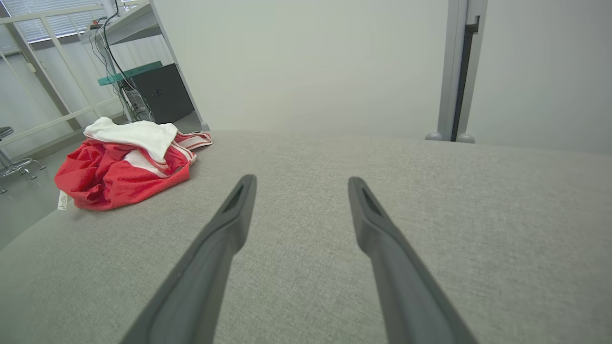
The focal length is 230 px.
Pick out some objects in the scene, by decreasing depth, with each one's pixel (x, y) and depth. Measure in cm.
1. black computer case: [164, 91], 187.4 cm
2. teal box: [110, 80], 156.1 cm
3. gray desk: [140, 22], 111.1 cm
4. red and white cloth: [116, 166], 35.7 cm
5. gray desk: [519, 241], 17.6 cm

